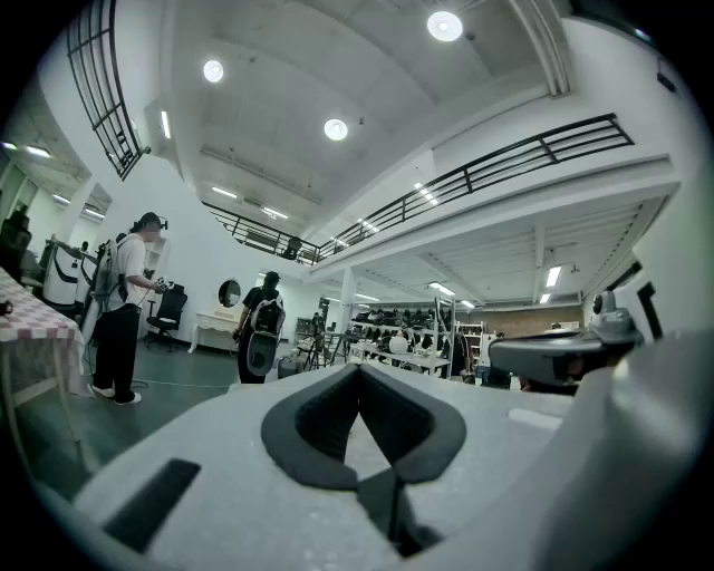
Operator: How far from the camera would you say pixel x=404, y=131 is, in centimeters?
Robot: About 327cm.
Operator: How far from the camera would you say pixel x=459, y=222 is, in centimeters?
Robot: About 191cm.
Operator: How far from the camera would you say pixel x=421, y=280 is, in centimeters?
Robot: About 457cm.
Operator: How far from the camera would you say pixel x=281, y=185 is, in centimeters?
Robot: About 585cm.
